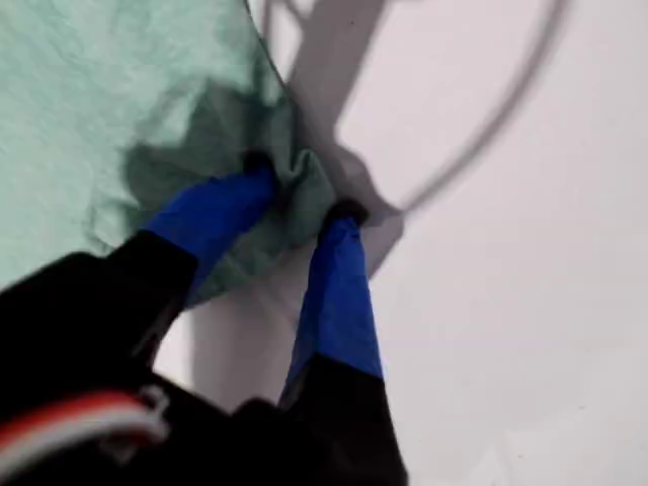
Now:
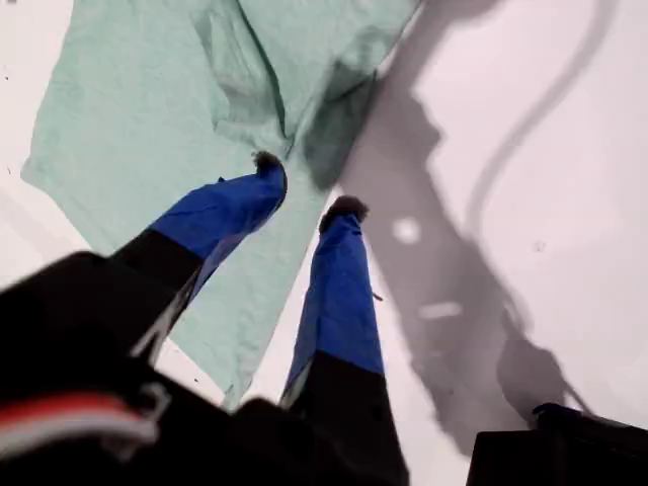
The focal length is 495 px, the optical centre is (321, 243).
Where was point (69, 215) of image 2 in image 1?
out of view
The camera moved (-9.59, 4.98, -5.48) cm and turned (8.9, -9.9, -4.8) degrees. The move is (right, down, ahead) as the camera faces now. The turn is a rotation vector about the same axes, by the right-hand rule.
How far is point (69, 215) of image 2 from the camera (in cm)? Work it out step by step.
Match in image 1: out of view, so can't triangulate
Estimated depth ≈ 38.4 cm
